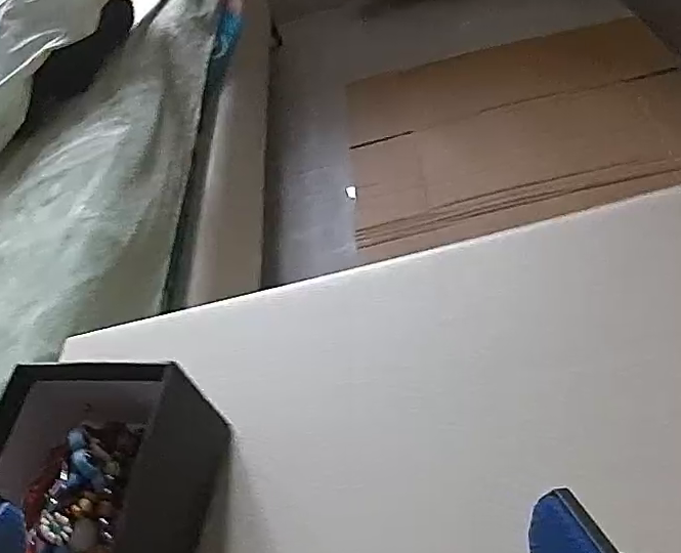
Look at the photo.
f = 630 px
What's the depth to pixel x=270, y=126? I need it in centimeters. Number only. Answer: 136.6
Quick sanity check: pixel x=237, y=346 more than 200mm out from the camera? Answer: yes
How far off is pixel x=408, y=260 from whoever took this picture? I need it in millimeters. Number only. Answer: 343
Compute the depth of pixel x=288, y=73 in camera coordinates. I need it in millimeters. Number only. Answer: 1507
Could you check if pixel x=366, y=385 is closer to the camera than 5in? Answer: no
